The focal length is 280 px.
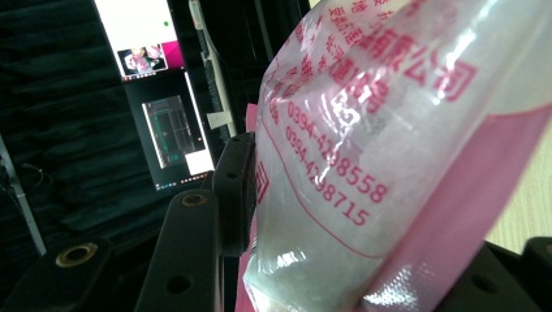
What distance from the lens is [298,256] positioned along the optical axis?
0.072 m

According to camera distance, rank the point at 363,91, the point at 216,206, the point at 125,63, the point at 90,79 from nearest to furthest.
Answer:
the point at 363,91
the point at 216,206
the point at 125,63
the point at 90,79

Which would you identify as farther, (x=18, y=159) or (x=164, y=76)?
(x=18, y=159)

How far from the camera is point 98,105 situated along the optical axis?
2.431m

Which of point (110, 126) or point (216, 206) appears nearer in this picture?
point (216, 206)

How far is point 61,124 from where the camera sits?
95.34 inches

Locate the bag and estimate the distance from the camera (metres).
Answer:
[363,161], 0.058 metres

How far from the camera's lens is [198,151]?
2.082 metres

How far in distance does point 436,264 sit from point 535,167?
9.25 inches

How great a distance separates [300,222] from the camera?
2.78 inches

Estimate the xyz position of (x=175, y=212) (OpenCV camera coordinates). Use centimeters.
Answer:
(-2.7, 1.5, 7.4)

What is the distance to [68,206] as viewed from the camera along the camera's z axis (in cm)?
253.4

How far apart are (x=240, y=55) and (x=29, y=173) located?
7.746 ft

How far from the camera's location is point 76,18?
2.297 m

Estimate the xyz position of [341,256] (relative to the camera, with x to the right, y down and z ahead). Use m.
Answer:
(0.015, 0.023, 0.065)

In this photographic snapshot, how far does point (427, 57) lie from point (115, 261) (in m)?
0.078

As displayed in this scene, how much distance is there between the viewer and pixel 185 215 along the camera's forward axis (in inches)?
2.90

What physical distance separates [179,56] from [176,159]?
733 millimetres
